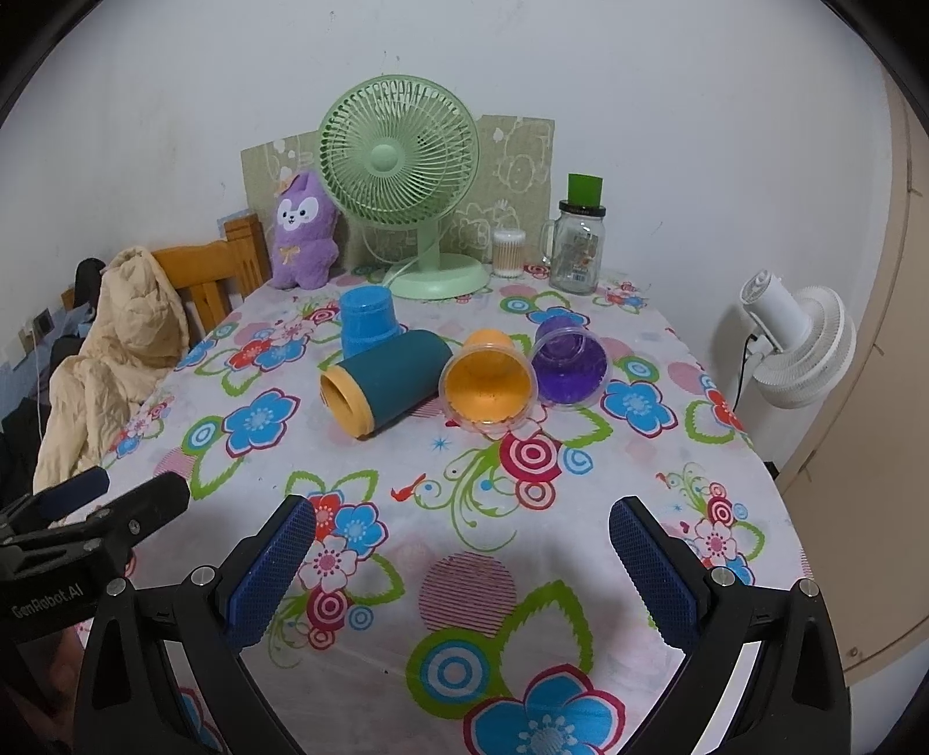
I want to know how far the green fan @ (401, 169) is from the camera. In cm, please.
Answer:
35.9cm from the camera.
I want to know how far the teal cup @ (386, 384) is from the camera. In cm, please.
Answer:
28.0cm from the camera.
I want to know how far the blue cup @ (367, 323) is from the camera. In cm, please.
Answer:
32.6cm from the camera.
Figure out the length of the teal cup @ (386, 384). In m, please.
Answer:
close to 0.122m
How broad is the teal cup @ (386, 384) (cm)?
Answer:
6.4cm wide.
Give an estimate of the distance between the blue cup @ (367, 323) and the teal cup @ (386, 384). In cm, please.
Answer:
8.1cm or so.
